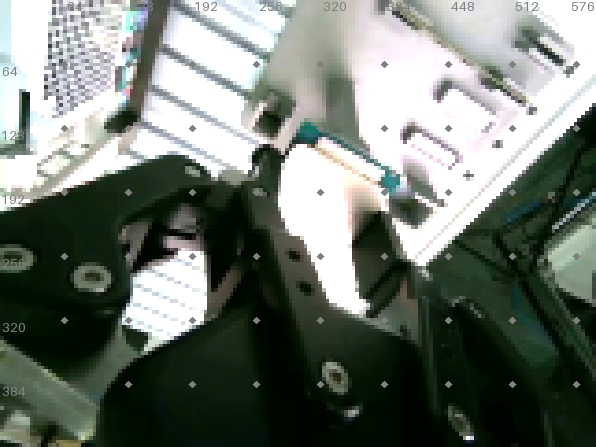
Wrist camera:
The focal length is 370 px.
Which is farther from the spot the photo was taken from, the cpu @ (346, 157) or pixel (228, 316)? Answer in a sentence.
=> The cpu @ (346, 157) is farther.
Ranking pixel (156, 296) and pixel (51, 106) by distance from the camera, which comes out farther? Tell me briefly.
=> Looks like pixel (156, 296).
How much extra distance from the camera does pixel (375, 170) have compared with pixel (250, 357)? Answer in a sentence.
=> It's 0.074m deeper.
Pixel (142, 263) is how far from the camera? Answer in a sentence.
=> I'd say 0.103m.
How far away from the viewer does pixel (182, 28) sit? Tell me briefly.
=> 0.317m from the camera.
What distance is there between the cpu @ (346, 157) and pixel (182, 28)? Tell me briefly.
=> Around 0.256m.
